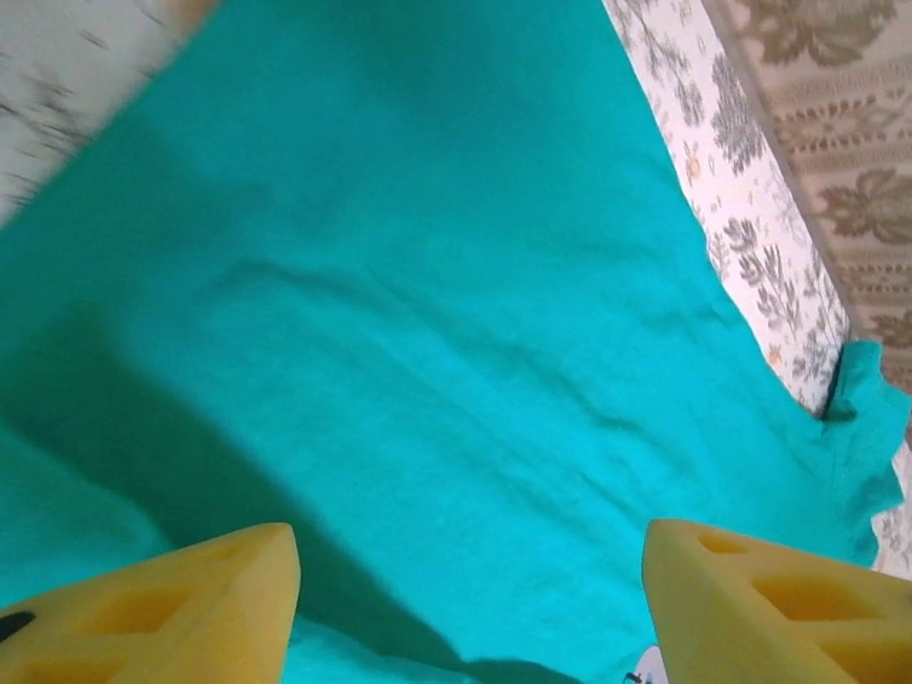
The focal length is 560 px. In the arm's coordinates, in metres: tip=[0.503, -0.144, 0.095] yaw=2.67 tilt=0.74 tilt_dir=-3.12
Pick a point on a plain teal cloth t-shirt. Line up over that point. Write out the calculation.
Plain teal cloth t-shirt: at (372, 285)
Where the gripper would land: (298, 444)
Error right in the image ≈ 0.023 m
Error up in the image ≈ 0.042 m
Image right, in the arm's axes = (cos(yaw), sin(yaw)) = (cos(2.67), sin(2.67)) = (-0.891, 0.454)
Image up, in the arm's axes = (-sin(yaw), cos(yaw)) = (-0.454, -0.891)
Move = error right × image right + error up × image up = 0.023 × (-0.891, 0.454) + 0.042 × (-0.454, -0.891) = (-0.040, -0.027) m
Target = tip + move = (0.503, -0.144) + (-0.040, -0.027) = (0.463, -0.171) m
Length of the move = √((-0.040)² + (-0.027)²) = 0.048 m
Lined up before the move (within 0.02 m)? 0.048 ≥ 0.02, so no
